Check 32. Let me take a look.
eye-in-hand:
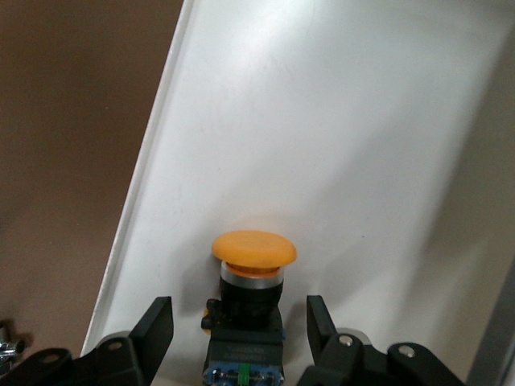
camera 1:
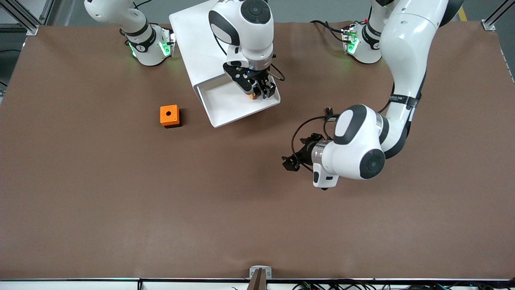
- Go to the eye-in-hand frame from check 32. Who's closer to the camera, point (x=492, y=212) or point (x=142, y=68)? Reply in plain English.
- Comparing point (x=492, y=212) with point (x=142, y=68), the nearer to the camera is point (x=492, y=212).
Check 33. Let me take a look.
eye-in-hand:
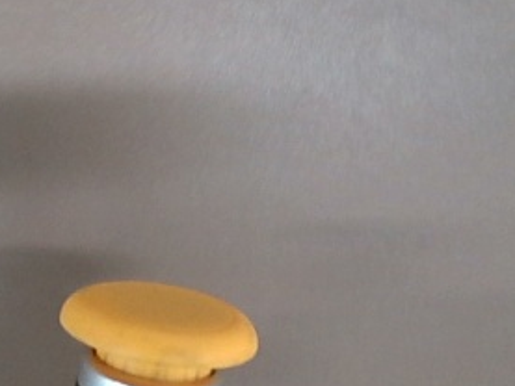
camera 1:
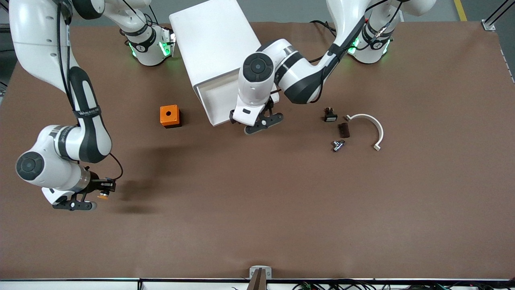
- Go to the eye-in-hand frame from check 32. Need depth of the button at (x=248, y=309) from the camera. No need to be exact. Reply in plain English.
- The button at (x=248, y=309) lies at roughly 0.14 m from the camera.
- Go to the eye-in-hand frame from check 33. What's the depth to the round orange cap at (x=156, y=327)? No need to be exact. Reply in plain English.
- From where the picture was taken, the round orange cap at (x=156, y=327) is about 0.14 m away.
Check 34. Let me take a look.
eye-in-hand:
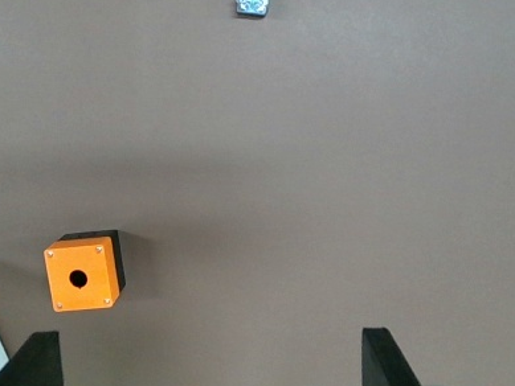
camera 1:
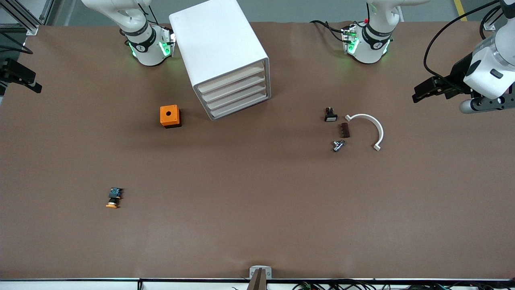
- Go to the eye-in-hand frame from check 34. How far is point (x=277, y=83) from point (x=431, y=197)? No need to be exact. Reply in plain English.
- The Euclidean distance from point (x=277, y=83) to point (x=431, y=197) measures 0.24 m.
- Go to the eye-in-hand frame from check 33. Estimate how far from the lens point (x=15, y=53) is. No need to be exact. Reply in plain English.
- The z-distance from the camera to point (x=15, y=53) is 0.20 m.
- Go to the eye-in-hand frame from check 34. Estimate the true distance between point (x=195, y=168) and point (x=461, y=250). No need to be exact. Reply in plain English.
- Measured point to point, point (x=195, y=168) and point (x=461, y=250) are 0.35 m apart.
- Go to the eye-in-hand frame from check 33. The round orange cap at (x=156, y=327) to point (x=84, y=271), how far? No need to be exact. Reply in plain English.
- Point (x=84, y=271) lies at a distance from the round orange cap at (x=156, y=327) of about 0.08 m.
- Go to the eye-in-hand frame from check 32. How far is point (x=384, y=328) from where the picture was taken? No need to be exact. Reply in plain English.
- Along the camera's viewing axis, point (x=384, y=328) is 0.17 m out.
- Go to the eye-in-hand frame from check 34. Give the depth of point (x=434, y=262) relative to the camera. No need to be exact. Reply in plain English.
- Point (x=434, y=262) has a depth from the camera of 0.66 m.
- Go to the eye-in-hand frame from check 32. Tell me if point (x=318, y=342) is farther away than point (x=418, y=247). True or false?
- false
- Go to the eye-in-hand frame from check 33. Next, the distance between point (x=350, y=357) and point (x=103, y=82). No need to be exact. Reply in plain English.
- From point (x=350, y=357) to point (x=103, y=82) it is 0.12 m.
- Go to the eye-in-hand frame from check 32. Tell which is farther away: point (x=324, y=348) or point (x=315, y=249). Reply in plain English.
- As for point (x=324, y=348) and point (x=315, y=249), the farther away is point (x=315, y=249).
